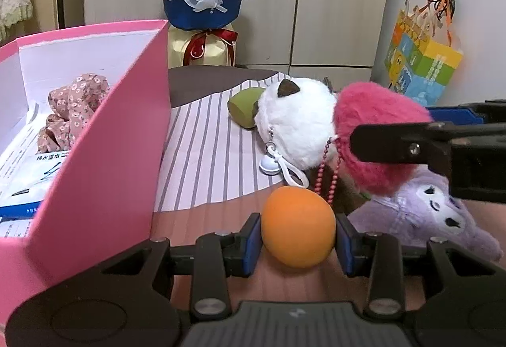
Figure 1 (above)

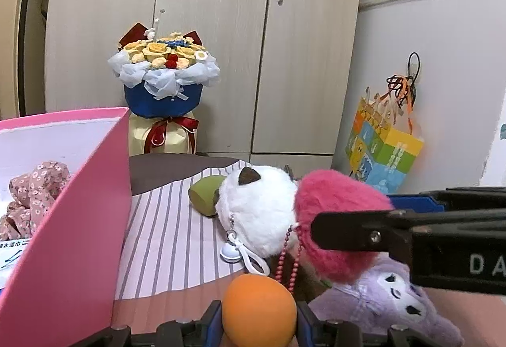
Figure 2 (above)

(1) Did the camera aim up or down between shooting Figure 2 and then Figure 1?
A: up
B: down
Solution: B
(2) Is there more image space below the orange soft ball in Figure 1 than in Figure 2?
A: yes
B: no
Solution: A
